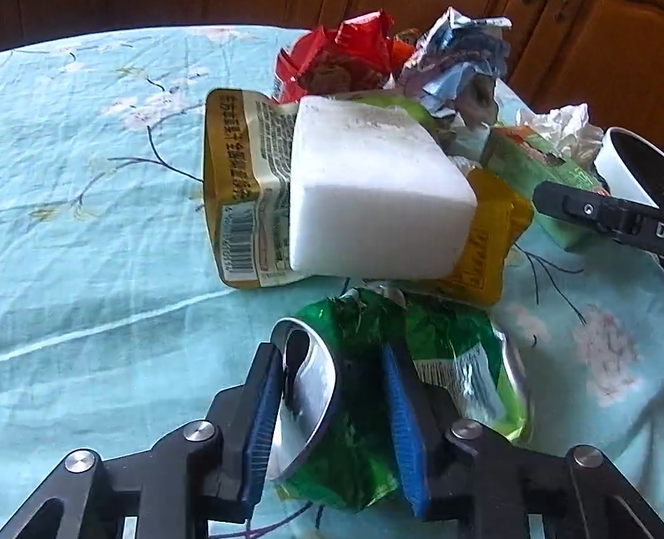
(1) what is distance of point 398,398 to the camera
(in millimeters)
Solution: 96mm
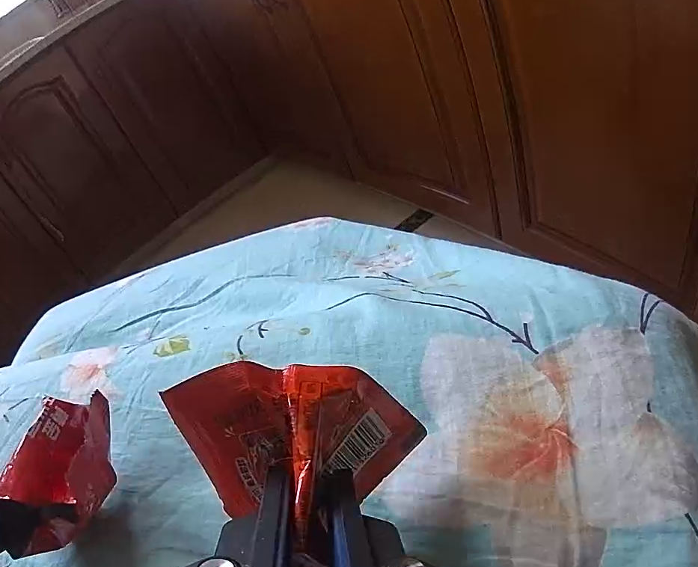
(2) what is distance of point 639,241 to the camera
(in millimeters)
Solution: 546mm
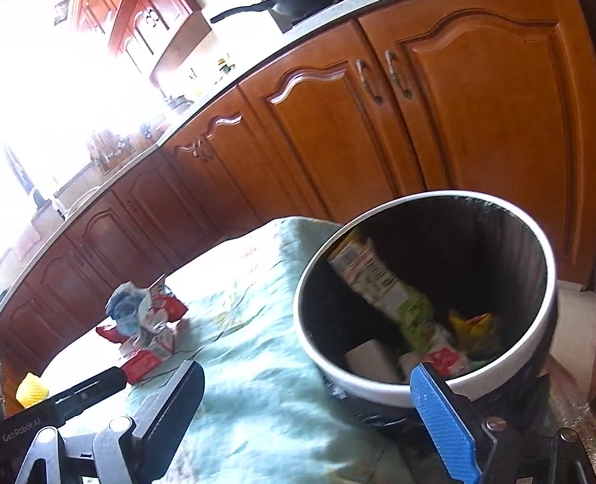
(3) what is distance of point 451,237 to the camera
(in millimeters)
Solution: 259mm
